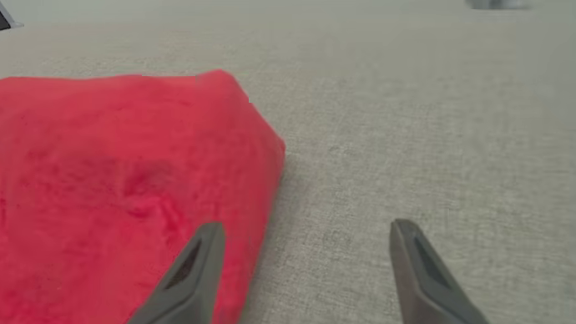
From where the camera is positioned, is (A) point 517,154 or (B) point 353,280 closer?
(B) point 353,280

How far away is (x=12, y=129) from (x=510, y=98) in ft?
0.759

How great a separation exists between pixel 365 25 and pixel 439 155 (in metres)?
0.158

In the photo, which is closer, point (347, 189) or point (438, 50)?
point (347, 189)

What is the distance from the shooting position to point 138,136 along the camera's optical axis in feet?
0.493

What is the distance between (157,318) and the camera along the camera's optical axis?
76 mm

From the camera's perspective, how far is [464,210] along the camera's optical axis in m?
0.163

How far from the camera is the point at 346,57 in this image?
27.7 centimetres

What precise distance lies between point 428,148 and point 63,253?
160 mm

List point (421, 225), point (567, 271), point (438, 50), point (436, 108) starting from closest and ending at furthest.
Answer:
point (567, 271), point (421, 225), point (436, 108), point (438, 50)

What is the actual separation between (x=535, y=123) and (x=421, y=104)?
5.5 cm

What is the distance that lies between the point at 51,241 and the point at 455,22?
0.903 feet

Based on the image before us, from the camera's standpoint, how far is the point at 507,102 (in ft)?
0.681

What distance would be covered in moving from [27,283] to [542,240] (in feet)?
0.625

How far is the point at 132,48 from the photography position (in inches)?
14.86

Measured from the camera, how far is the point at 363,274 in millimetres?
152

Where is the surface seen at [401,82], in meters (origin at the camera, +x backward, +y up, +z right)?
(-0.239, 0.046, 0.066)

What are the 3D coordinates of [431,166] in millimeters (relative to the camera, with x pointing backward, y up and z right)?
(-184, -2, 65)

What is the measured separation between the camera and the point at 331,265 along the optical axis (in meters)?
0.158

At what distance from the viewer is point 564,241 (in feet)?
0.470

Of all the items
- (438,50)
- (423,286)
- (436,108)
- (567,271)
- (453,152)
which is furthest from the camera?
(438,50)

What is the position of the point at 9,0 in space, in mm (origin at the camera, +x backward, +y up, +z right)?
(-932, 351, -606)

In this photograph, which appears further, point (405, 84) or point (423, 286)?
point (405, 84)
